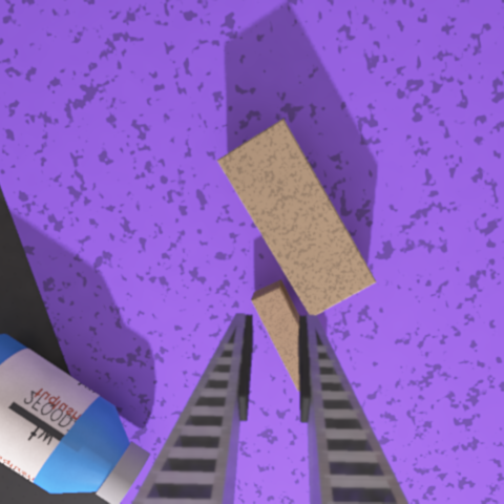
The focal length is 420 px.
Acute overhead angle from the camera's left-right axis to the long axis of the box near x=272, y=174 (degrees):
59
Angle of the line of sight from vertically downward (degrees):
12
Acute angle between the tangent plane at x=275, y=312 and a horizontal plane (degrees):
0
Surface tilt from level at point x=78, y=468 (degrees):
35
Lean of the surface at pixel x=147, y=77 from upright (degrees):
90
